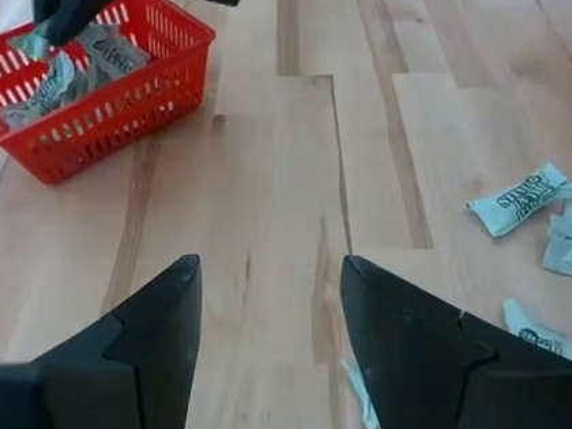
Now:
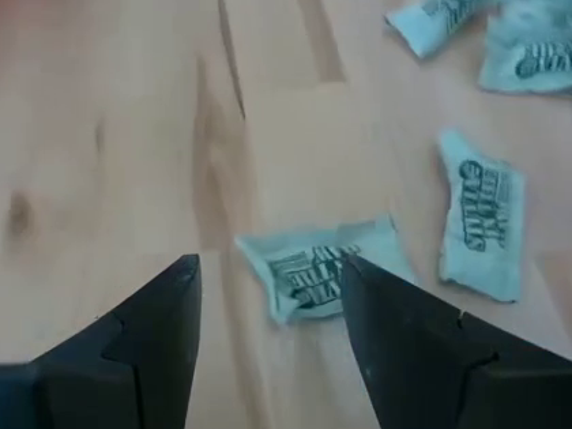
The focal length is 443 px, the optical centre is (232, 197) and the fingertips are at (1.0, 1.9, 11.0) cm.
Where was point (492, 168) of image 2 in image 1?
[546, 337]
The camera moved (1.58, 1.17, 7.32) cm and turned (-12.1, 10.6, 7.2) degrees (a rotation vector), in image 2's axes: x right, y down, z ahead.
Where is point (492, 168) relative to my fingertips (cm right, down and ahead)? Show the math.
In image 1: (546, 337)
Lens distortion: small
Without the rotation = (546, 337) rotated by (12.1, -10.6, -7.2) degrees = (436, 200)
Parallax in x = 436 - 492 = -56 px
Pixels from centre = 436 - 232 = 204 px
Depth = (focal length · move right - pixels from centre · move ahead) / parallax = (443 · 1.58 - 204 · 7.32) / (-56) = (699.94 - 1493.28) / (-56) = -793.34 / (-56) = 14.2 cm
Right of the camera = (x - centre x) · depth / focal length = (492 - 232) · 14.2 / 443 = 8.3 cm
Down from the camera = (y - centre y) · depth / focal length = (168 - 197) · 14.2 / 443 = -0.9 cm
Offset = (right, down, depth) - fingertips = (8.3, -0.9, 14.2) - (1.0, 1.9, 11.0) = (7.3, -2.8, 3.2) cm
Between the fingers? no
